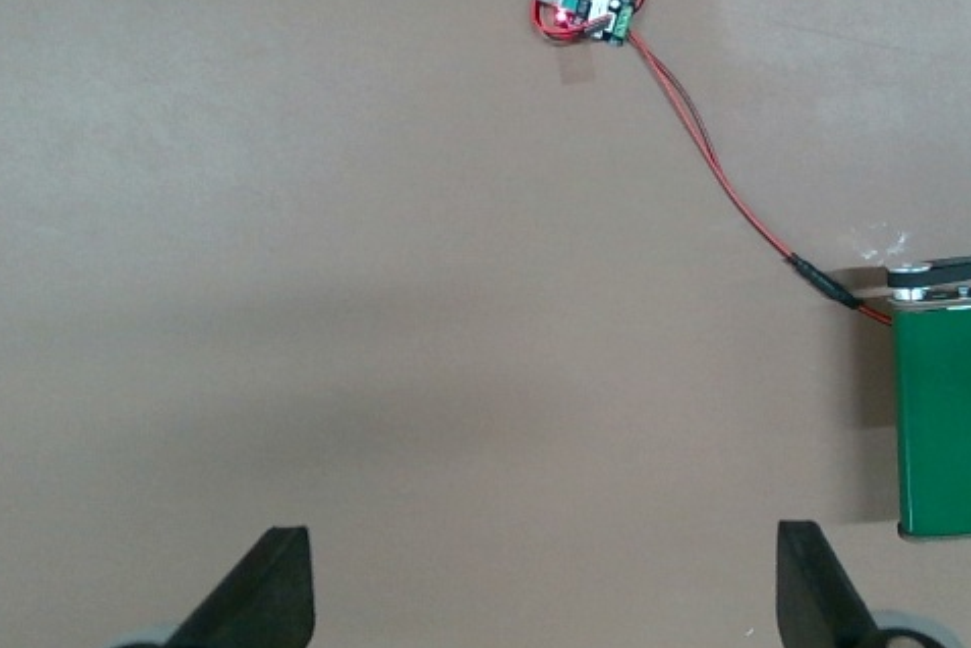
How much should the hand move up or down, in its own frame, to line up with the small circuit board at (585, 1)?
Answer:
19.1 cm up
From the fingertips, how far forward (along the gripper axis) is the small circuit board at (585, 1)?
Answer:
38.1 cm
